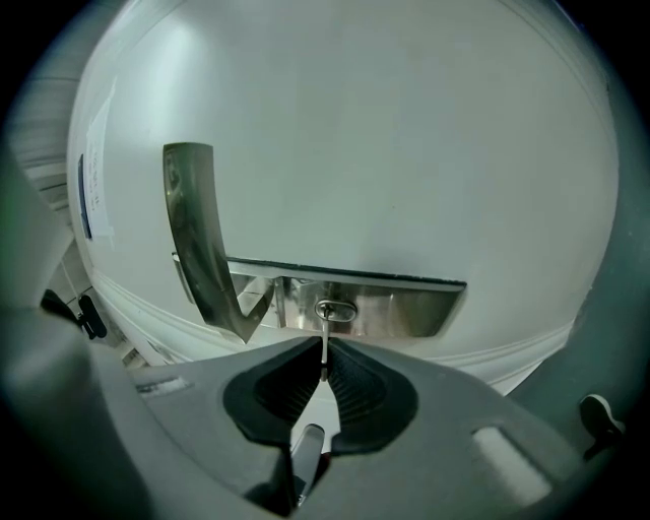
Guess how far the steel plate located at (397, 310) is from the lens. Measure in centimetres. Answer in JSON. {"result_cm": 12.8}
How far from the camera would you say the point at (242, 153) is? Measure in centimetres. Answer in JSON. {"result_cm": 9.7}
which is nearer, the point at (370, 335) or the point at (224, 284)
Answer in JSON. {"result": "point at (224, 284)"}
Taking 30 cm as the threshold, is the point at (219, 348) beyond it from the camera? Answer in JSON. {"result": false}
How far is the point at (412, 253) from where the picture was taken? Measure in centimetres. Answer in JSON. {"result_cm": 11.6}
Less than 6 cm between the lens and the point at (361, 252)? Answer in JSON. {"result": false}
